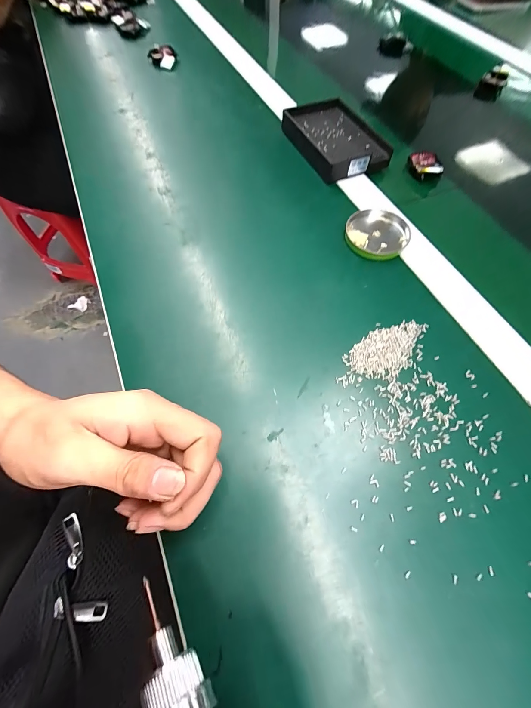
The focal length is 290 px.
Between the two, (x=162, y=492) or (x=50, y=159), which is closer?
(x=162, y=492)

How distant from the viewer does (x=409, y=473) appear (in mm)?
213

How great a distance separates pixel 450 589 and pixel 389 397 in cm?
12.6

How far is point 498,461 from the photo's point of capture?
0.21 meters

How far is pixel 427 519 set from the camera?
0.657 ft

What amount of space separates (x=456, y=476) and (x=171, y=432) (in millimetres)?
203

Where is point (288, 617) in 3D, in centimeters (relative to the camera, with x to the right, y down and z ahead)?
(1.4, 16.2, 18.0)

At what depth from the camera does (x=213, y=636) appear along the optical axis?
0.573ft

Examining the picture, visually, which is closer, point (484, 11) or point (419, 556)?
point (419, 556)

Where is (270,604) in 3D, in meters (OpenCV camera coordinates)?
(0.003, 0.158, 0.184)

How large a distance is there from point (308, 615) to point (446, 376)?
0.20 meters

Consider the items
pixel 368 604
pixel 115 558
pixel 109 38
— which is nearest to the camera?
pixel 368 604

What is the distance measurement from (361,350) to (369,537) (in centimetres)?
14.1

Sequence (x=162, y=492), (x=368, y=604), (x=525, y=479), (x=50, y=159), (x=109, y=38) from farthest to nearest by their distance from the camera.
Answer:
(x=50, y=159)
(x=109, y=38)
(x=525, y=479)
(x=368, y=604)
(x=162, y=492)

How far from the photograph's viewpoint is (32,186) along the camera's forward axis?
2.384 ft

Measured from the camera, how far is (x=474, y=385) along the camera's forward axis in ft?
0.79

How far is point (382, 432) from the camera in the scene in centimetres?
22.6

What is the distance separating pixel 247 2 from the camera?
3.815ft

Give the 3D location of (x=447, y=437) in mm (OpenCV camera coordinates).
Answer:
(140, 64, 223)

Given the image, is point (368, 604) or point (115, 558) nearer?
point (368, 604)

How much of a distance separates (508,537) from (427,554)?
56 mm

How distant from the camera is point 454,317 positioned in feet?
0.89

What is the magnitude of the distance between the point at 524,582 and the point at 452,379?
5.38 inches
